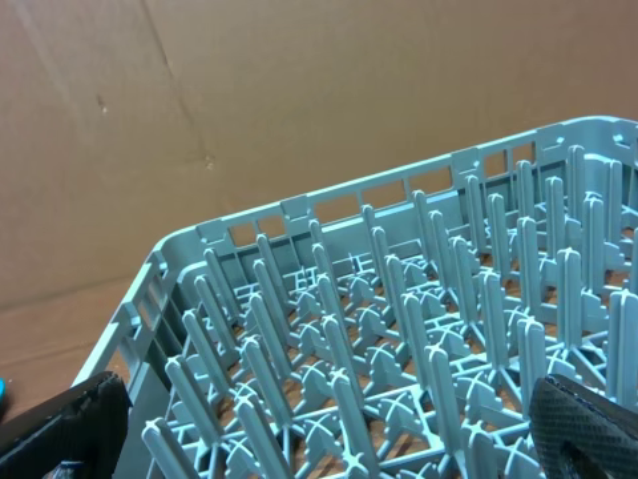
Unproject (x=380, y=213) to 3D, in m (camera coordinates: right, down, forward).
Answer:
(0.067, -0.028, 0.465)

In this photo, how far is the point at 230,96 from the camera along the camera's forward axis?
1.802 feet

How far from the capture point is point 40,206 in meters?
0.612

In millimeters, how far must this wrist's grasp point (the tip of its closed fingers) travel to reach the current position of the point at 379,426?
224

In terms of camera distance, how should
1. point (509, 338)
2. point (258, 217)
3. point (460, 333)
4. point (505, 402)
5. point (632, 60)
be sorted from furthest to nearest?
point (632, 60), point (258, 217), point (460, 333), point (509, 338), point (505, 402)

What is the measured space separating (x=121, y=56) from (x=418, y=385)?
0.502 metres

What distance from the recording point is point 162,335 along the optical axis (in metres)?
0.386

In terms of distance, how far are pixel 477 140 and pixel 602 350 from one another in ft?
1.161

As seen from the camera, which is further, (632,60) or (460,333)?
(632,60)

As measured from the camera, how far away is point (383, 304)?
40.9cm

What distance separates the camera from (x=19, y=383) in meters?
0.478

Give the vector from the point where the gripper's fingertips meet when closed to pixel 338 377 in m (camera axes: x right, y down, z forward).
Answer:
(0.008, 0.036, 0.127)

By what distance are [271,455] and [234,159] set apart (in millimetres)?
428

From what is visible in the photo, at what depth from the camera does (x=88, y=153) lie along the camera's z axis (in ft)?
1.901

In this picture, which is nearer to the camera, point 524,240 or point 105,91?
point 524,240

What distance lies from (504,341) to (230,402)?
0.217 m

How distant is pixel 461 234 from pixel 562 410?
402 millimetres

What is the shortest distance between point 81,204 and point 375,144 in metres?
0.419

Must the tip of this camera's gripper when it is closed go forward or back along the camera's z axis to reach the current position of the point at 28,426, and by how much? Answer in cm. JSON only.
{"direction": "back", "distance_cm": 2.7}

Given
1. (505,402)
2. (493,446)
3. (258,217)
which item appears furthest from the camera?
(258,217)

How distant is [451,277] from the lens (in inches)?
15.57

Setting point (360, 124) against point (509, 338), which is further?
point (360, 124)

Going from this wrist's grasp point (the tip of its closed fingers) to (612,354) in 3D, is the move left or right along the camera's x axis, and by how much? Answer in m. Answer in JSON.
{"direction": "right", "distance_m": 0.164}

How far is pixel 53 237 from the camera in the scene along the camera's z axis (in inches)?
24.94

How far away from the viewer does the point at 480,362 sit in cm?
30.9

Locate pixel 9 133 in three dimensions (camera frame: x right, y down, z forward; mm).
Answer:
(-403, -138, 566)

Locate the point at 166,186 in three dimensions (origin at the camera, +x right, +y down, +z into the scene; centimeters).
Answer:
(-21.1, -7.3, 60.2)
